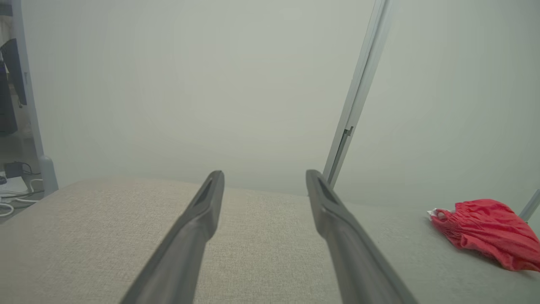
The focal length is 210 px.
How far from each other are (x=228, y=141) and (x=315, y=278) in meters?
0.496

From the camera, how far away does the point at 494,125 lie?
2.466 ft

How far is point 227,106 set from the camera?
0.641 meters

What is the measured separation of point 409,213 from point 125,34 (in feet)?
2.748

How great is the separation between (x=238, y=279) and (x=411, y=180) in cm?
82.7

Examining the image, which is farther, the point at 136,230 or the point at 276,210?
the point at 276,210

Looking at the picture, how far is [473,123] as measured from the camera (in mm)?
746

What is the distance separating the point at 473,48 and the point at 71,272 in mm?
1102

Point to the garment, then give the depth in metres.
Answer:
[489,232], 0.359 metres

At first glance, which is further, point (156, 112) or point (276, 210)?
point (156, 112)

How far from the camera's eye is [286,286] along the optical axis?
9.72 inches

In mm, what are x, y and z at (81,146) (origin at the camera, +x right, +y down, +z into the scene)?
(-576, -5, 624)

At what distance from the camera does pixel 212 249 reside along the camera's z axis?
28.3 centimetres

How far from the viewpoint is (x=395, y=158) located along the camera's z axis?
2.559 ft

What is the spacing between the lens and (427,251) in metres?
0.354

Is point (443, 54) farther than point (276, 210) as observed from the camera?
Yes

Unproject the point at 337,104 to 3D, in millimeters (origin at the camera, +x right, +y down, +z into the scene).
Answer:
(222, -144, 685)

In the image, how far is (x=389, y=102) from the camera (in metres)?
0.708
